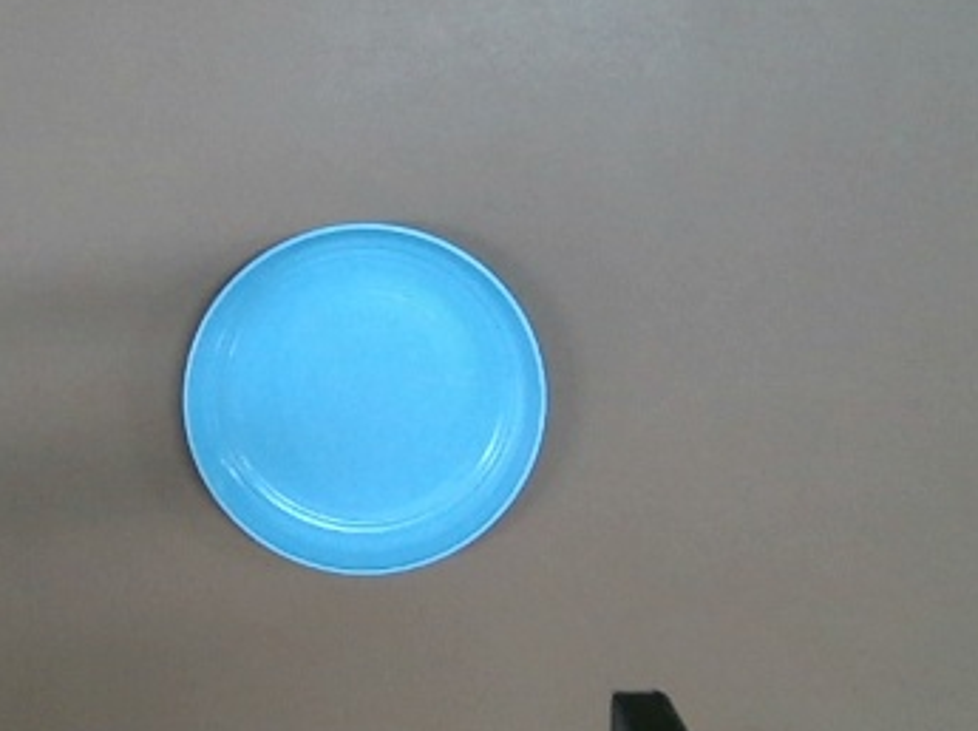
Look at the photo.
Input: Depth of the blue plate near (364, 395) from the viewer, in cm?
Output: Roughly 61.8 cm from the viewpoint.
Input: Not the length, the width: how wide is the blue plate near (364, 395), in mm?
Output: 199 mm
